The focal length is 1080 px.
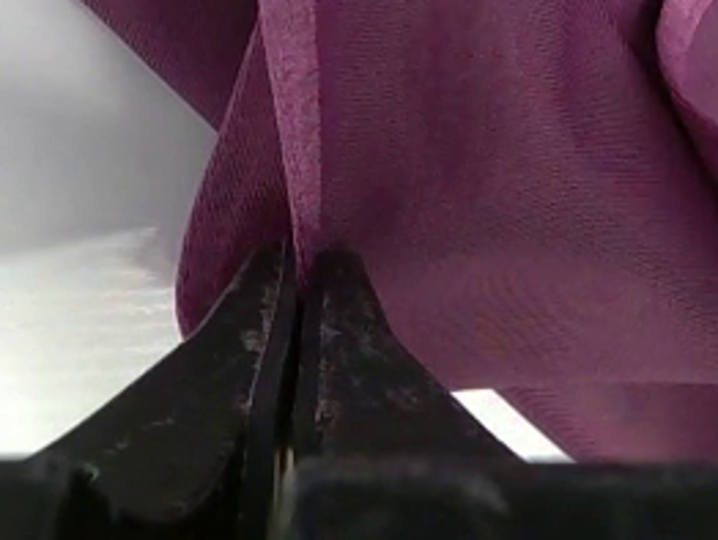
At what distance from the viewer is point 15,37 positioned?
13.2cm

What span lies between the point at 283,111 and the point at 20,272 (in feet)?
0.16

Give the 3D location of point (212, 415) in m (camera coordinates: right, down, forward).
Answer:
(-0.012, 0.012, 0.089)

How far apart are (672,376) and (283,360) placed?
9.3cm

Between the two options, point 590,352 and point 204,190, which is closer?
point 204,190

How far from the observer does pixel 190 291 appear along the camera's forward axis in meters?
0.15

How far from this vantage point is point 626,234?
0.17 meters

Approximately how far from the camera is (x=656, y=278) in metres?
0.17

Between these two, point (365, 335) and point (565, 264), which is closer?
point (365, 335)

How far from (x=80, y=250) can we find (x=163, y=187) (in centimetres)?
1.5

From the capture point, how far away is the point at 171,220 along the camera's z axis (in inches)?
6.17

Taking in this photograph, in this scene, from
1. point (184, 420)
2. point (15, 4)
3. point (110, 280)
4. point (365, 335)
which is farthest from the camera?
point (110, 280)

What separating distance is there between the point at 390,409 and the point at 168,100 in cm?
7.2

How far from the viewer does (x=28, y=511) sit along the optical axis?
1.43 inches

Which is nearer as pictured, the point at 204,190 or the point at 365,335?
the point at 365,335

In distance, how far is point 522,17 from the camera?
0.487 feet

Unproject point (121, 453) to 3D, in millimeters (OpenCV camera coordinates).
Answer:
(-17, 13, 80)

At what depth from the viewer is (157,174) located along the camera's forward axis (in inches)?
5.96

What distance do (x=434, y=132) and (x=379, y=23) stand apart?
0.063 feet

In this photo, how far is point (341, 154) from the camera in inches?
5.64

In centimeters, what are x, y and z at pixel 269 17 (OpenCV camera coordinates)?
(-1.1, -3.0, 12.6)

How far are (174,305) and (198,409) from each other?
0.08 m

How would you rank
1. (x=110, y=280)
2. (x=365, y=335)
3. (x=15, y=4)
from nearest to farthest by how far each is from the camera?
(x=365, y=335)
(x=15, y=4)
(x=110, y=280)
